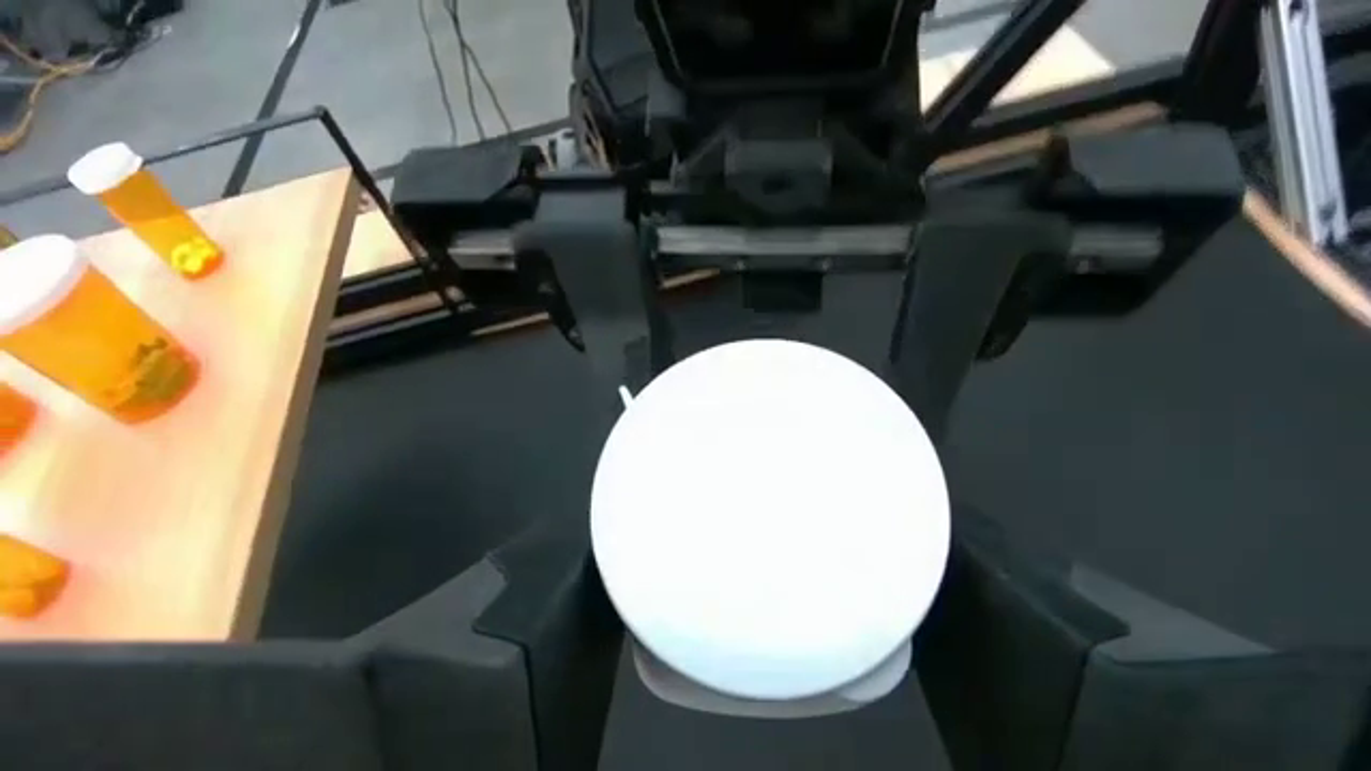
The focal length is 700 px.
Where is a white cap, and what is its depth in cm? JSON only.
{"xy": [112, 161], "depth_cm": 29.5}
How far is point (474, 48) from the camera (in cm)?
270.5
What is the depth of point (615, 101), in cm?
38.1
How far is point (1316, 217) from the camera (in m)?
0.402
